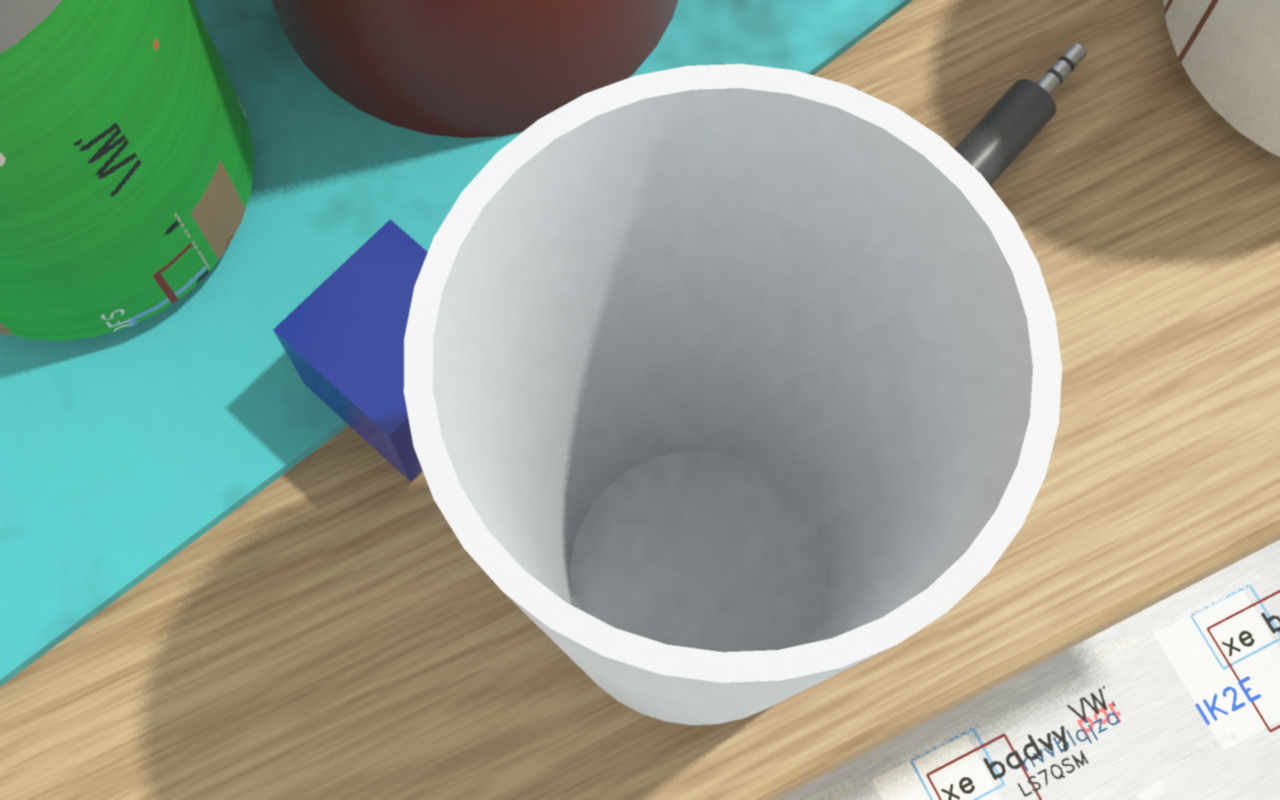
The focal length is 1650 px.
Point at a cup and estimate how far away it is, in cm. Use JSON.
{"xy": [731, 382], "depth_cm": 25.5}
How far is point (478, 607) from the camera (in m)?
0.276
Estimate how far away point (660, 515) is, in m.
0.277
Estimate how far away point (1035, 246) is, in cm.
29.8
